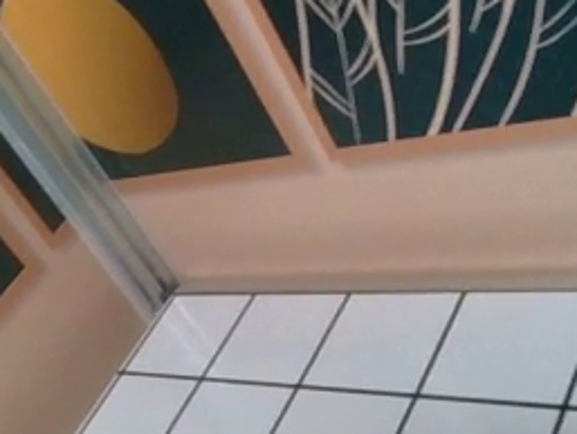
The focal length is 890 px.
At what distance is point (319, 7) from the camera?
1.990ft

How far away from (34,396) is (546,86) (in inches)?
20.03

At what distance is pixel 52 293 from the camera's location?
2.698 ft

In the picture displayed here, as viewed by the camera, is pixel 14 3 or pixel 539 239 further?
pixel 14 3

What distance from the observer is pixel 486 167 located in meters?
0.63

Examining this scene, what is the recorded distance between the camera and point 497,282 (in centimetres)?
66.2

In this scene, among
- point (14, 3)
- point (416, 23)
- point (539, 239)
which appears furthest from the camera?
point (14, 3)

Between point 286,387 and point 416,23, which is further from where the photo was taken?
point 286,387

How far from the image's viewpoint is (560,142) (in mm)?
596

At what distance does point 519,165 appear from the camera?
0.62 metres

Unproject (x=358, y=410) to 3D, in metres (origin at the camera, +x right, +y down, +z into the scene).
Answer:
(0.048, 0.135, 0.621)

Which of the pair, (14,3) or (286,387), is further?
(14,3)

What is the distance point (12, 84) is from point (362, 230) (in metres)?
0.33

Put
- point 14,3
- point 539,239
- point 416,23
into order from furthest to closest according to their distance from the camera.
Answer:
1. point 14,3
2. point 539,239
3. point 416,23

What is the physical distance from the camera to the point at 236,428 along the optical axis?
66.0cm

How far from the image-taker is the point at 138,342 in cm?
82.0

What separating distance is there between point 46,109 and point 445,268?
14.88 inches

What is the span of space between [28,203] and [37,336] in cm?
12.4

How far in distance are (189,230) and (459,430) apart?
0.36 metres

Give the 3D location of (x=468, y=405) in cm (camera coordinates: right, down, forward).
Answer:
(11.5, 12.3, 58.1)

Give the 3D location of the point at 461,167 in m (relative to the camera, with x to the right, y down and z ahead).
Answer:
(0.118, -0.032, 0.644)

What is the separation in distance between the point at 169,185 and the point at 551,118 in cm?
35.0

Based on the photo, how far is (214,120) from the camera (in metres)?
0.72
